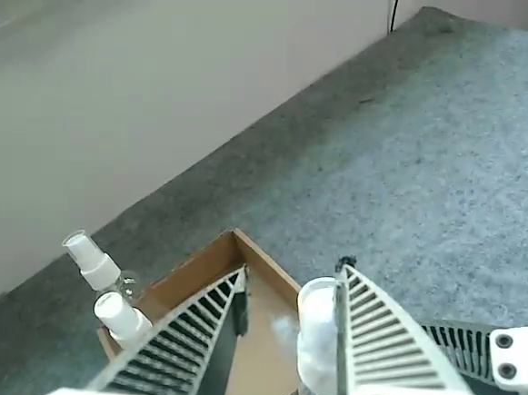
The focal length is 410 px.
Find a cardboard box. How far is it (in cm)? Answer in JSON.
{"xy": [264, 380], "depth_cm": 33.1}
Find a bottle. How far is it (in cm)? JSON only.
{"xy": [100, 271], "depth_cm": 28.6}
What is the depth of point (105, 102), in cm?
42.6
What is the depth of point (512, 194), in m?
0.39
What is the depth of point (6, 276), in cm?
45.2
